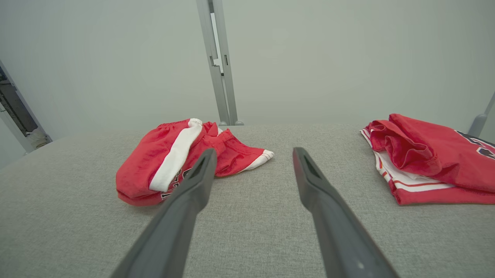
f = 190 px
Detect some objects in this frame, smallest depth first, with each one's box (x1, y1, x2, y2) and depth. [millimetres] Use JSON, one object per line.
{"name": "red jersey", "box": [116, 119, 273, 206], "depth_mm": 232}
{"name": "red jersey", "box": [361, 129, 495, 205], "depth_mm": 235}
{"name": "red jersey", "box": [365, 114, 495, 192], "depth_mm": 235}
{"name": "gray metal post", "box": [213, 0, 244, 125], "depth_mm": 674}
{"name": "gray metal post", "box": [196, 0, 231, 126], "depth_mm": 815}

